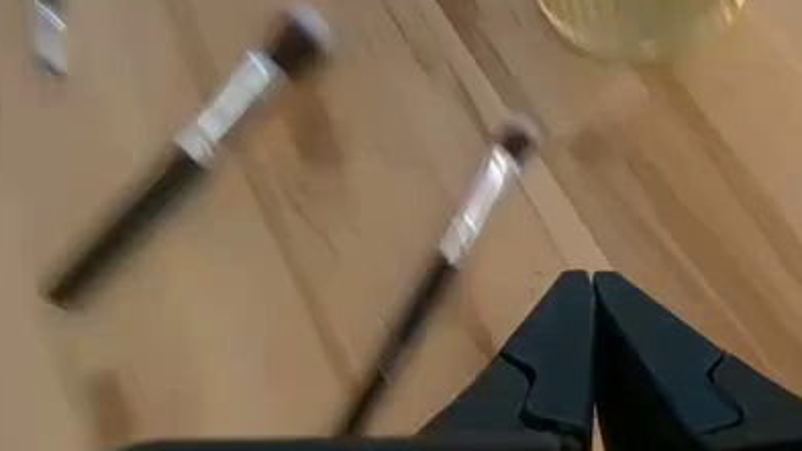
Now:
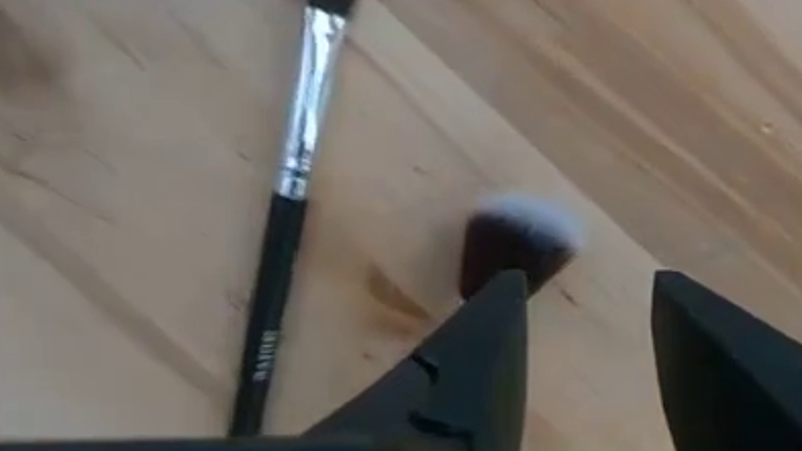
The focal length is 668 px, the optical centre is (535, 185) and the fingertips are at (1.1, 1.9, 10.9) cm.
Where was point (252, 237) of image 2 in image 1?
[413, 284]
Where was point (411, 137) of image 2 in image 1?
[535, 246]
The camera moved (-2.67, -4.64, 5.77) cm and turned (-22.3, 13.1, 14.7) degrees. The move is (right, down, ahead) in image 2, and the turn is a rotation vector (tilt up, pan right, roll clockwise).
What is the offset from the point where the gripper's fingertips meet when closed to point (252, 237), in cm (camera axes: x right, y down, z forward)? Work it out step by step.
Match in image 1: (413, 284)
Lens distortion: small
Without the rotation = (413, 284) rotated by (22.3, -13.1, -14.7) degrees = (240, 71)
Parallax in y = 71 - 237 = -166 px
Pixels from centre = 71 - 185 = -114 px
Depth = (focal length × move down - pixels from centre × move ahead) / parallax = (668 × (-4.64) - (-114) × 5.77) / (-166) = (-3099.52 - (-657.78)) / (-166) = -2441.74 / (-166) = 14.7 cm
Right of the camera = (x - centre x) × depth / focal length = (252 - 535) × 14.7 / 668 = -6.2 cm
Down from the camera = (y - centre y) × depth / focal length = (237 - 185) × 14.7 / 668 = 1.1 cm
Offset = (right, down, depth) - fingertips = (-6.2, 1.1, 14.7) - (1.1, 1.9, 10.9) = (-7.3, -0.8, 3.8) cm
Is that point where the fingertips would close? no
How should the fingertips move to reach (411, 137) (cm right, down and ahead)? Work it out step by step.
Match in image 1: (535, 246)
Lens distortion: small
Without the rotation = (535, 246) rotated by (22.3, -13.1, -14.7) degrees = (358, -2)
Parallax in y = -2 - 137 = -139 px
Pixels from centre = -2 - 185 = -187 px
Depth = (focal length × move down - pixels from centre × move ahead) / parallax = (668 × (-4.64) - (-187) × 5.77) / (-139) = (-3099.52 - (-1078.99)) / (-139) = -2020.53 / (-139) = 14.5 cm
Right of the camera = (x - centre x) × depth / focal length = (411 - 535) × 14.5 / 668 = -2.7 cm
Down from the camera = (y - centre y) × depth / focal length = (137 - 185) × 14.5 / 668 = -1.0 cm
Offset = (right, down, depth) - fingertips = (-2.7, -1.0, 14.5) - (1.1, 1.9, 10.9) = (-3.8, -2.9, 3.6) cm
Is that point where the fingertips would close? no
